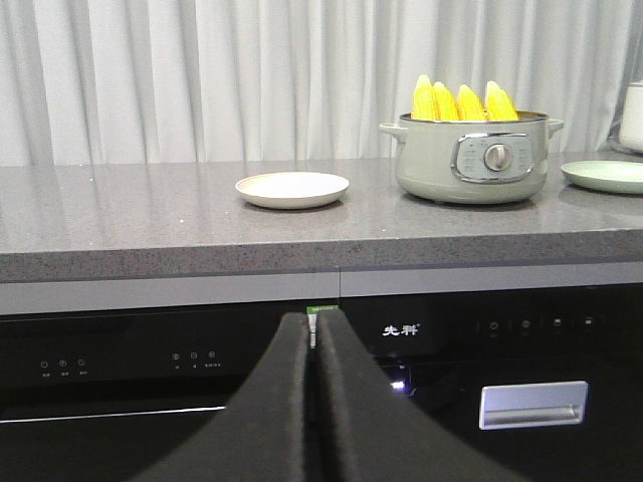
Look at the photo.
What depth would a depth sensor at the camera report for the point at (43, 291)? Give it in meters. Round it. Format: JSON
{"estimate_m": 0.65}

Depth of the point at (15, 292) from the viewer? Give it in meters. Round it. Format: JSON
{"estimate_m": 0.65}

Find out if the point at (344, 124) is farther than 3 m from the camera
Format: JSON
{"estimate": false}

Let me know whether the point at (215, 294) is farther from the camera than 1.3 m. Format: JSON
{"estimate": false}

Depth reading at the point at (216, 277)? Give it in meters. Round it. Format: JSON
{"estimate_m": 0.66}

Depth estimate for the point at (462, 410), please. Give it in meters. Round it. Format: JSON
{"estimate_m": 0.75}

